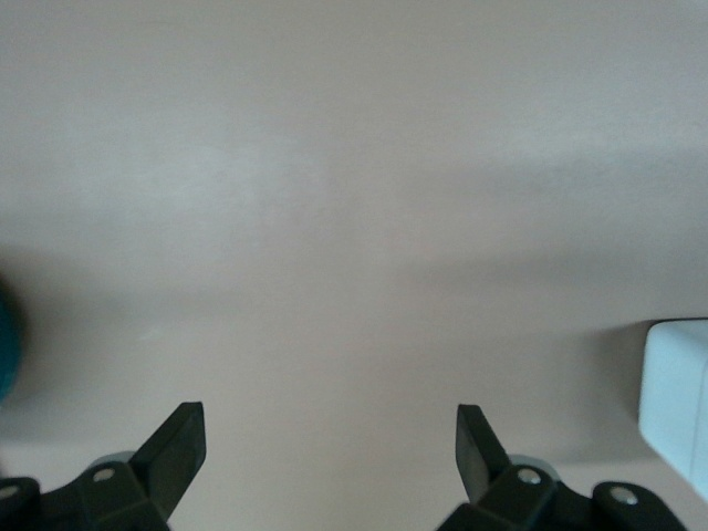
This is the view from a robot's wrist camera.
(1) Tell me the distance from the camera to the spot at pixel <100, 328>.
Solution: 0.484 meters.
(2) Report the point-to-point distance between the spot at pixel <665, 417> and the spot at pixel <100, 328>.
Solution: 0.611 meters.
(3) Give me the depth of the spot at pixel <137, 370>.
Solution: 0.494 meters.
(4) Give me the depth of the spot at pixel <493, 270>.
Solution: 0.454 meters.
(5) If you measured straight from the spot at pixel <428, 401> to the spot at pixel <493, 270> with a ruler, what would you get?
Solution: 0.166 meters.
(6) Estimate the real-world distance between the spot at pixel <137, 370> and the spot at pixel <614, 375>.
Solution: 0.542 meters.
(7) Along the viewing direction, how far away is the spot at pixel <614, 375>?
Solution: 0.474 meters.
